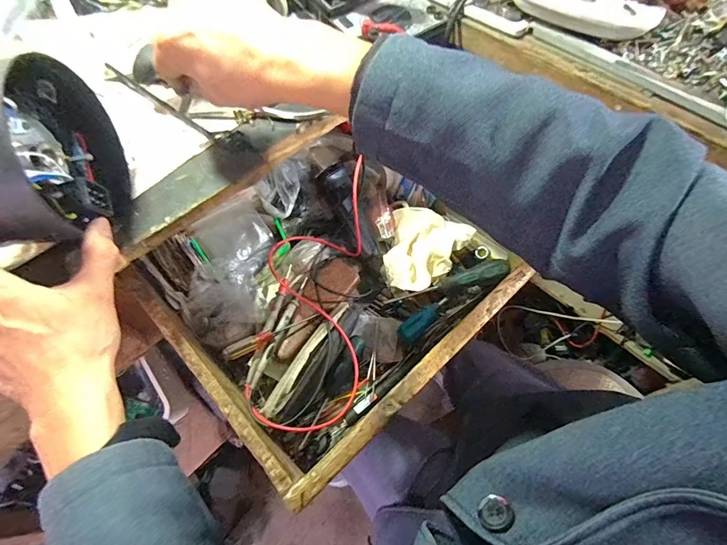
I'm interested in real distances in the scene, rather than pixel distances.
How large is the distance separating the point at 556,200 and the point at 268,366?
356 millimetres

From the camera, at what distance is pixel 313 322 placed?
47.9 cm

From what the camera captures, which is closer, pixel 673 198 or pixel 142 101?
pixel 673 198

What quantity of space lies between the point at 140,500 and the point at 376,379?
11.01 inches

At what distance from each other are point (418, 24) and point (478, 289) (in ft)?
1.069

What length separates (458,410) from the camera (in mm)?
598

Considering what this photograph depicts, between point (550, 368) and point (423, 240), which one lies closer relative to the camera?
point (423, 240)

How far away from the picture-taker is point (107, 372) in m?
0.292

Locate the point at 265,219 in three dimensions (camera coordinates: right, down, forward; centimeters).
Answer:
(-12.8, -6.9, 51.2)

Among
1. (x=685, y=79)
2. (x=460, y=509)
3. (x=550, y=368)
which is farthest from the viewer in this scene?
(x=550, y=368)

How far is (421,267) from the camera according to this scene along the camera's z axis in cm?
52.3

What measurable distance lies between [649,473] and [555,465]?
4.7cm

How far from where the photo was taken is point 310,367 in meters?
0.434

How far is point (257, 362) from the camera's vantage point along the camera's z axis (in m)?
0.448

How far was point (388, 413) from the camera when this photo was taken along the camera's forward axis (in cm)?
38.1

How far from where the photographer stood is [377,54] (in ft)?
0.850

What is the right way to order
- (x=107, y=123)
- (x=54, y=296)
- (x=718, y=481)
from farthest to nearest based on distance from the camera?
(x=107, y=123) > (x=54, y=296) > (x=718, y=481)

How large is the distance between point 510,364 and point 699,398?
45.5cm

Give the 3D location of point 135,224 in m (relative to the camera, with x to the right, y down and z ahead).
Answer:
(-0.209, -0.044, 0.359)

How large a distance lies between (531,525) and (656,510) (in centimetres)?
6.9

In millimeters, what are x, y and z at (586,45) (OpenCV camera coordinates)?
(241, -245, 422)

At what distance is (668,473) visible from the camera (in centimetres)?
18.6

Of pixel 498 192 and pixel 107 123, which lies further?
pixel 107 123
